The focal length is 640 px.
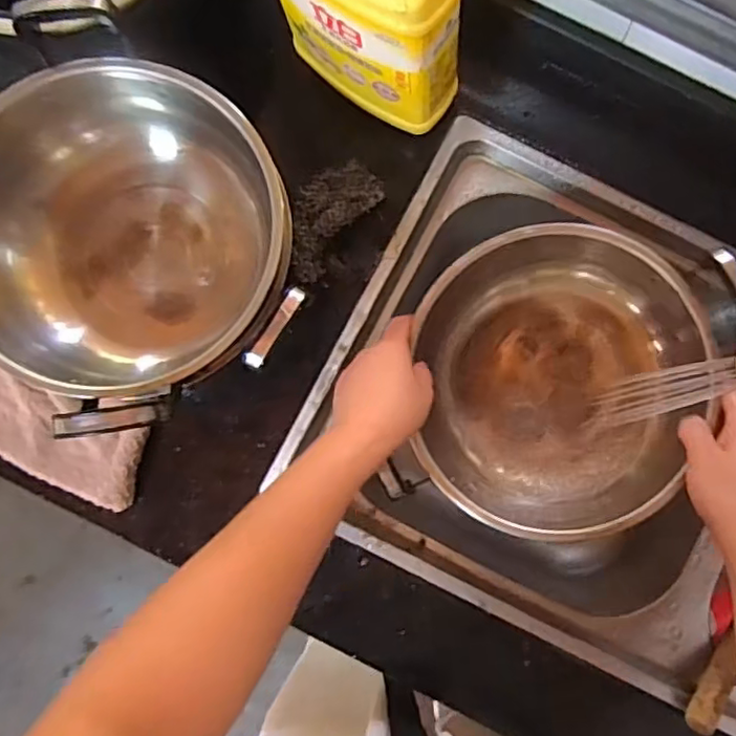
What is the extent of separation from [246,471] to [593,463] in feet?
1.022

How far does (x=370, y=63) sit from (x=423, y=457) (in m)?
0.308

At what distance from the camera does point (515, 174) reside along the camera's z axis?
60.8 cm

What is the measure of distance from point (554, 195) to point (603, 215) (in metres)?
0.051

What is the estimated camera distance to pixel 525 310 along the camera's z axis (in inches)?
22.90

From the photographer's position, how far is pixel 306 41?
0.529 meters

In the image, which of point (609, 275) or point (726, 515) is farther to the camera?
point (609, 275)

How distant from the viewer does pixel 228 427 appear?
0.584m

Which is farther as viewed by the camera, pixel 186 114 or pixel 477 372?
pixel 477 372

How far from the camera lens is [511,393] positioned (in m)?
0.583

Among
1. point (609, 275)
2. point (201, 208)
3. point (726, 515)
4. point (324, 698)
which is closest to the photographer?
point (726, 515)

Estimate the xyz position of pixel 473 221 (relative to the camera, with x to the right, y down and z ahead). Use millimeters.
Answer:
(107, -145, 625)

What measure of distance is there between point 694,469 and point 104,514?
489 mm

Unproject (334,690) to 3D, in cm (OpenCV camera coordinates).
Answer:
(-3.0, 33.2, 66.8)

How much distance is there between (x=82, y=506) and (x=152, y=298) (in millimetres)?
191

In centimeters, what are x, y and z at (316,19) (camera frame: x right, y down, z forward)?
(-3.5, -25.8, 48.2)

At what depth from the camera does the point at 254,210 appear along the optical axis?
0.553 m

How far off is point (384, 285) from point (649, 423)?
0.271 m

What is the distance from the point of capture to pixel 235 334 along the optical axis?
483 millimetres

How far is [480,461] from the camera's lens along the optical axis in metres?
0.576

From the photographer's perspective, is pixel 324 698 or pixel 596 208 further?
pixel 324 698

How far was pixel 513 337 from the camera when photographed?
58.5 centimetres

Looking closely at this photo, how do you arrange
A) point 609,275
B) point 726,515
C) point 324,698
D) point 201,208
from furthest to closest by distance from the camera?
1. point 324,698
2. point 201,208
3. point 609,275
4. point 726,515
